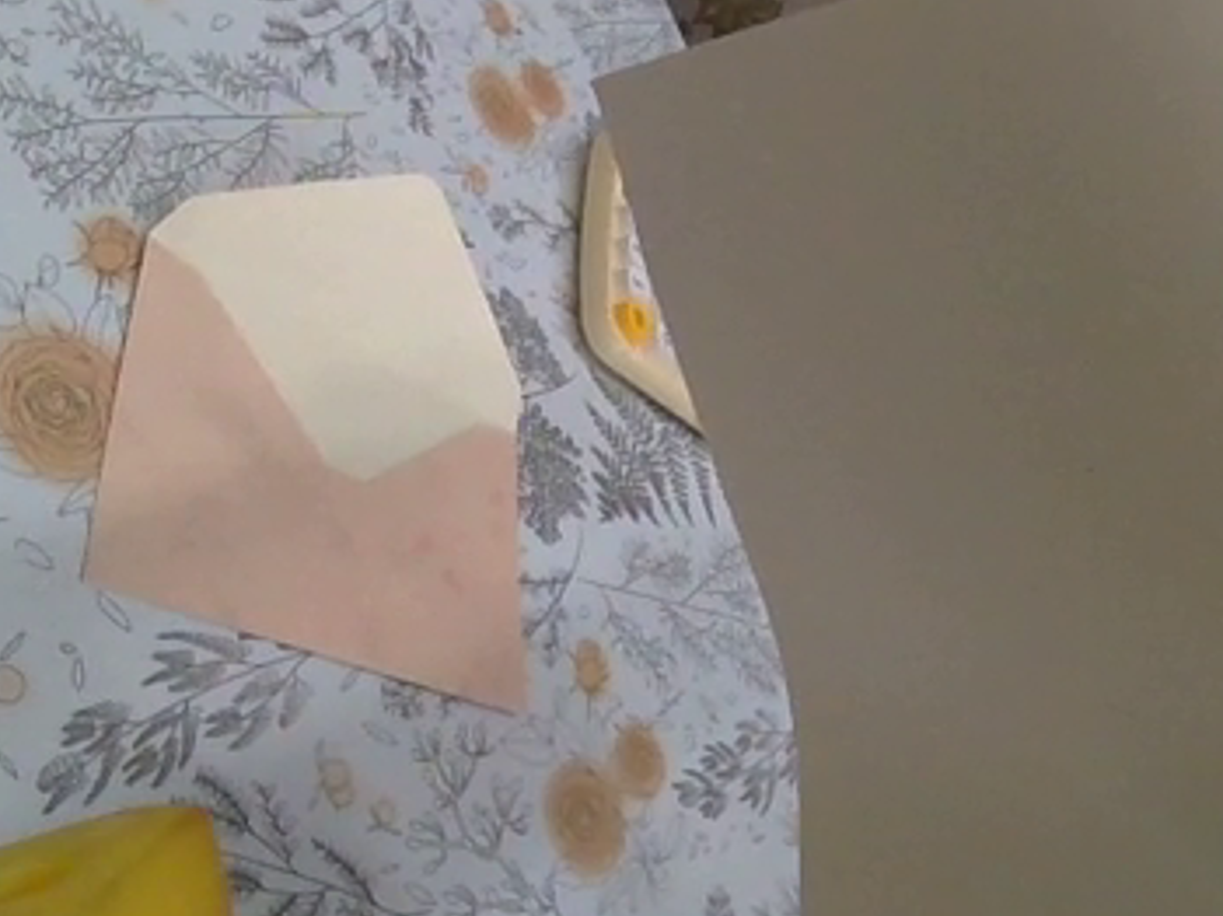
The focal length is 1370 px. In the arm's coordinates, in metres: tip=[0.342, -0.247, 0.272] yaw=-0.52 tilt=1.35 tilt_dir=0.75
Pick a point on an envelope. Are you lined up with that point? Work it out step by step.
Envelope: at (319, 449)
Going straight down, the gripper lands: left of the picture
Error right in the picture ≈ 0.114 m
Error up in the picture ≈ 0.236 m
Picture right, in the arm's axes = (cos(yaw), sin(yaw)) = (cos(-0.52), sin(-0.52)) = (0.868, -0.497)
Picture up, in the arm's axes = (-sin(yaw), cos(yaw)) = (0.497, 0.868)
Move = error right × picture right + error up × picture up = 0.114 × (0.868, -0.497) + 0.236 × (0.497, 0.868) = (0.216, 0.148) m
Goal = tip + move = (0.342, -0.247) + (0.216, 0.148) = (0.558, -0.099) m
Length of the move = √(0.216² + 0.148²) = 0.262 m
Lined up (within 0.02 m)? 0.262 ≥ 0.02, so no
